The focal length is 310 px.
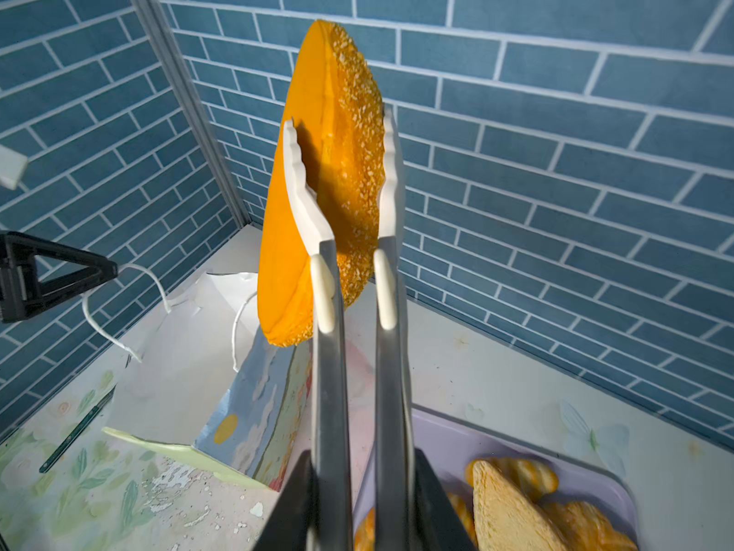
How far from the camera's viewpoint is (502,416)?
545 millimetres

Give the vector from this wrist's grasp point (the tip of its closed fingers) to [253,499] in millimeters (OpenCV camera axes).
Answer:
(-181, 285, 389)

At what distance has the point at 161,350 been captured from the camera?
37.8cm

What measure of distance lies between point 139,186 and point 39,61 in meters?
0.221

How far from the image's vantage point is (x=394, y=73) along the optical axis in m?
0.423

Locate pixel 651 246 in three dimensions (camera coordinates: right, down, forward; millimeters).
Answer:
(346, -33, 390)

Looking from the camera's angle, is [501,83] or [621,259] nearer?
[501,83]

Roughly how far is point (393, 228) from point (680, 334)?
0.544 metres

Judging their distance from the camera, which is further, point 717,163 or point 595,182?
point 595,182

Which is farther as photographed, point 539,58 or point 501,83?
point 501,83

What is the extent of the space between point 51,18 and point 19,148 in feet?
0.633

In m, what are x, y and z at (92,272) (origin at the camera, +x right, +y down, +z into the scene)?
(-0.276, -0.002, 0.303)

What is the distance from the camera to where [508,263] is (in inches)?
20.35

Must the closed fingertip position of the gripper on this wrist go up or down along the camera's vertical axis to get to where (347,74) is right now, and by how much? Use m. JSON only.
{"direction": "up", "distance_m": 0.136}

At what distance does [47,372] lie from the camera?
0.632 meters

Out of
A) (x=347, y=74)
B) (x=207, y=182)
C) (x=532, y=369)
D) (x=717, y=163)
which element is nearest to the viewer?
(x=347, y=74)

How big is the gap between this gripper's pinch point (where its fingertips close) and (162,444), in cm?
29.4

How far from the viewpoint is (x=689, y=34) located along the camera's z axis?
274 millimetres

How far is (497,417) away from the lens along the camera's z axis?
546 mm

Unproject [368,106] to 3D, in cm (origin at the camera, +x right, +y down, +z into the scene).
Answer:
(0.0, -7.0, 14.1)

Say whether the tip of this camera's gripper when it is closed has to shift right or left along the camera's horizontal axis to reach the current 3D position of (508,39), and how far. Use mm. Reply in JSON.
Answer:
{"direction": "right", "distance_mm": 150}

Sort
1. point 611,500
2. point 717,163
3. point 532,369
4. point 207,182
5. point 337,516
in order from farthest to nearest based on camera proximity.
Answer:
point 207,182 → point 532,369 → point 611,500 → point 717,163 → point 337,516

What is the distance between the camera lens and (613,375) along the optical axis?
1.808ft

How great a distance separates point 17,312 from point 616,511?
755mm

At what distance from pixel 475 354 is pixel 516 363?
2.95 inches

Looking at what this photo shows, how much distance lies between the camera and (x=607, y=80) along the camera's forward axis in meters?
0.318

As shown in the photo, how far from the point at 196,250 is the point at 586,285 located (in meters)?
0.868
